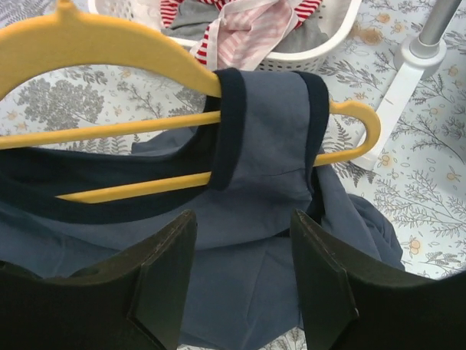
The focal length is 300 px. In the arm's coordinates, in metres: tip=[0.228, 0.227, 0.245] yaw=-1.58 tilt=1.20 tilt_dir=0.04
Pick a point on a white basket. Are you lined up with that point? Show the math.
White basket: at (113, 2)
Where the gripper would land if lowered straight down: (266, 249)
Offset right in the picture ~ -0.215 m
Offset up in the picture ~ 0.348 m
Picture right, in the arm's axes = (cos(yaw), sin(yaw)) = (cos(-1.58), sin(-1.58)) = (-0.009, -1.000)
Picture up, in the arm's axes = (-sin(yaw), cos(yaw)) = (1.000, -0.009)
Move = offset right * picture right + offset up * picture up = -0.215 * (-0.009, -1.000) + 0.348 * (1.000, -0.009) = (0.350, 0.212) m
New position = tip + move = (0.228, 0.227) + (0.350, 0.212) = (0.578, 0.439) m
Distance to move = sqrt(0.350**2 + 0.212**2) = 0.409 m
Lined up (within 0.02 m)? 0.409 >= 0.02, so no
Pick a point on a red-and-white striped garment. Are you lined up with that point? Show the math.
Red-and-white striped garment: at (256, 19)
Where the gripper would land if lowered straight down: (266, 249)
Offset right in the picture ~ -0.002 m
Offset up in the picture ~ 0.233 m
Picture right, in the arm's axes = (cos(yaw), sin(yaw)) = (cos(-1.58), sin(-1.58)) = (-0.009, -1.000)
Picture up, in the arm's axes = (-sin(yaw), cos(yaw)) = (1.000, -0.009)
Move = offset right * picture right + offset up * picture up = -0.002 * (-0.009, -1.000) + 0.233 * (1.000, -0.009) = (0.233, 0.000) m
New position = tip + move = (0.228, 0.227) + (0.233, 0.000) = (0.461, 0.227) m
Distance to move = sqrt(0.233**2 + 0.000**2) = 0.233 m
Lined up (within 0.02 m)? 0.233 >= 0.02, so no
